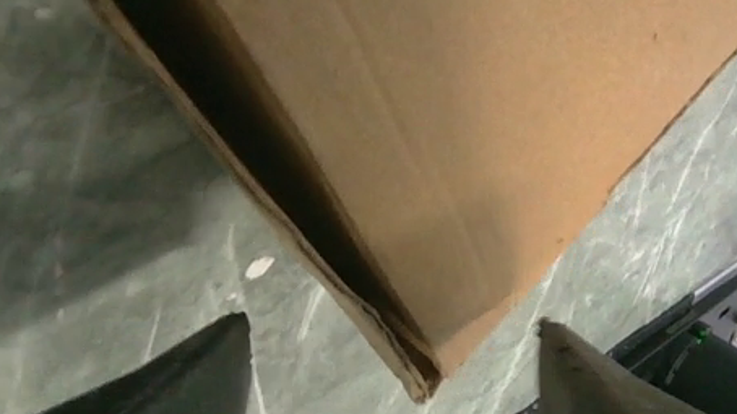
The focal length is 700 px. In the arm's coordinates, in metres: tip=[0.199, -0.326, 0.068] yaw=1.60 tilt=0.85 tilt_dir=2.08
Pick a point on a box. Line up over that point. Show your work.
Box: pixel (430, 28)
Spot straight below the gripper: (393, 330)
Offset right in the image ≈ 0.002 m
Offset up in the image ≈ 0.063 m
Image right, in the arm's axes = (cos(yaw), sin(yaw)) = (cos(1.60), sin(1.60)) = (-0.029, 1.000)
Image up, in the arm's axes = (-sin(yaw), cos(yaw)) = (-1.000, -0.029)
Move = offset right × image right + offset up × image up = 0.002 × (-0.029, 1.000) + 0.063 × (-1.000, -0.029) = (-0.063, 0.000) m
Goal = tip + move = (0.199, -0.326) + (-0.063, 0.000) = (0.136, -0.326) m
Distance to move = √((-0.063)² + 0.000²) = 0.063 m
Lined up before the move (within 0.02 m)? 0.063 ≥ 0.02, so no
